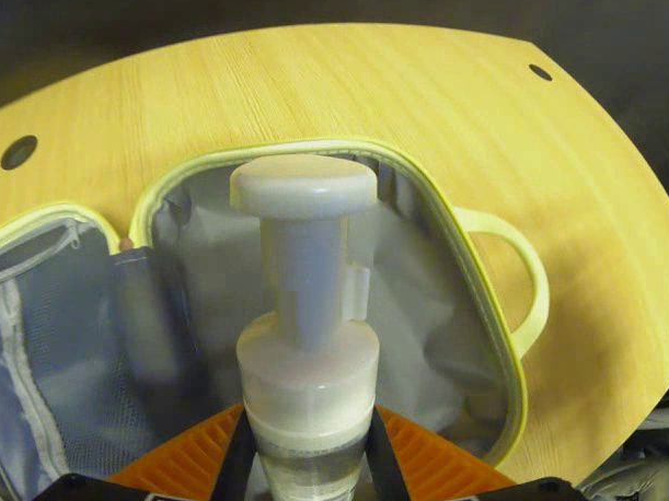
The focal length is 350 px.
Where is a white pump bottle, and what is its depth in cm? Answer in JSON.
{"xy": [306, 348], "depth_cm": 10.3}
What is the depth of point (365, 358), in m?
0.10
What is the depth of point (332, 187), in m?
0.08
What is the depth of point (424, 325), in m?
0.27
